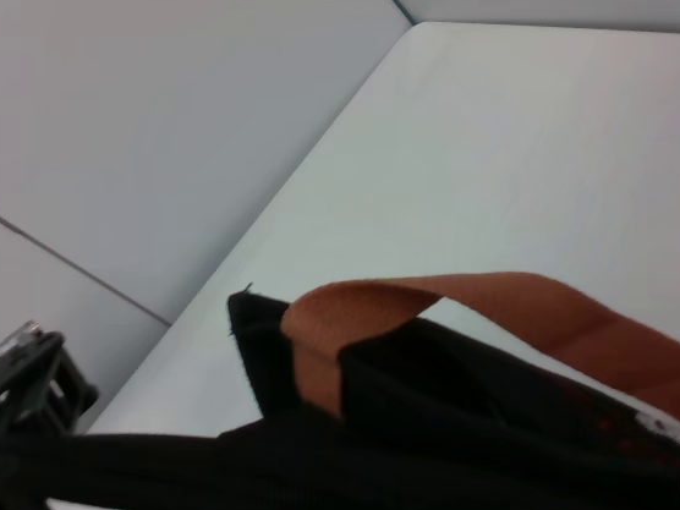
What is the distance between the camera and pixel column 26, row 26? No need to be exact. 638 mm.
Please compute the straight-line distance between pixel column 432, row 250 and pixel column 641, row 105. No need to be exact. 170 mm.
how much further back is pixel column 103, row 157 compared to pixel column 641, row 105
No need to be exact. 211 mm.
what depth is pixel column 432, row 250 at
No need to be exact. 547 mm.
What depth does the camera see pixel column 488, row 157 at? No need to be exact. 567 mm.
